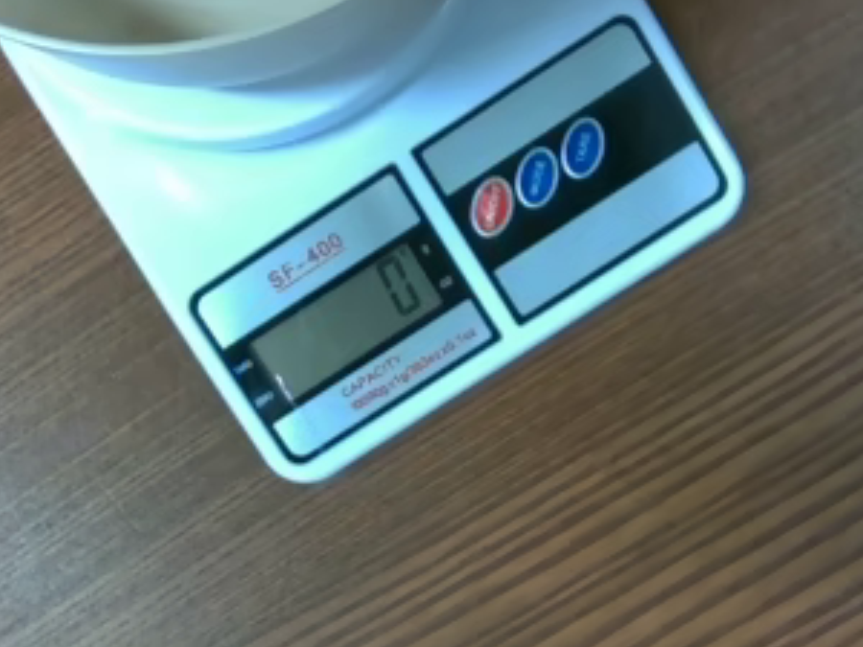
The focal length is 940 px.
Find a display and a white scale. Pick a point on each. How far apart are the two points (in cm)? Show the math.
Display: at (381, 300), depth ≈ 25.6 cm
White scale: at (381, 214), depth ≈ 25.2 cm
Difference in the image plane ≈ 2.3 cm
Depth difference = 25.6 - 25.2 = 0.4 cm
Distance = √(difference in the image plane² + depth difference²) = √(2.3² + 0.4²) = 2.3 cm
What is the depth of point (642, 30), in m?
0.246
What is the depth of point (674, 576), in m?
0.273
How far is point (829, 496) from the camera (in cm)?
26.9
